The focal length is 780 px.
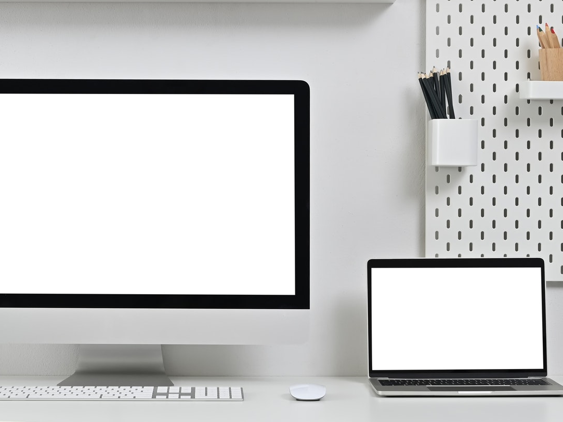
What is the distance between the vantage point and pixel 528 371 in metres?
1.47

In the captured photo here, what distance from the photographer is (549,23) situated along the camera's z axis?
164 centimetres

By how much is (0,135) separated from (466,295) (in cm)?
91

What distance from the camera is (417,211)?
1642 mm

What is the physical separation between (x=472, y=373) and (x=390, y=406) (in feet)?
0.76

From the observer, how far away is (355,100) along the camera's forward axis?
164 centimetres

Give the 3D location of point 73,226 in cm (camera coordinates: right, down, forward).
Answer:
(-38, 3, 140)

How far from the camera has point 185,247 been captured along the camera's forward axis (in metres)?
1.41

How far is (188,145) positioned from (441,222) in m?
0.56

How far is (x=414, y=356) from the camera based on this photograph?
147 cm

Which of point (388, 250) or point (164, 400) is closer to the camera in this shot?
point (164, 400)

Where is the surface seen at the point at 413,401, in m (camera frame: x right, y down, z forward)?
(0.23, 0.33, 1.34)

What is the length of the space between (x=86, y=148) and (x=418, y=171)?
2.24 ft

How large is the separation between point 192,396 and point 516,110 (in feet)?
2.90

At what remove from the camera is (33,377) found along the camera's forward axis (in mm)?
1586

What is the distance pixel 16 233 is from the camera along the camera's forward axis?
55.1 inches

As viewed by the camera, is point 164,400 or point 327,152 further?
point 327,152

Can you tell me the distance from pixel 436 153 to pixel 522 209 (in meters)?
0.24

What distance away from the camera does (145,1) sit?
5.26ft

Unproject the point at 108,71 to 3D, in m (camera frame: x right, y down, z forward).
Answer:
(-0.36, -0.29, 1.62)
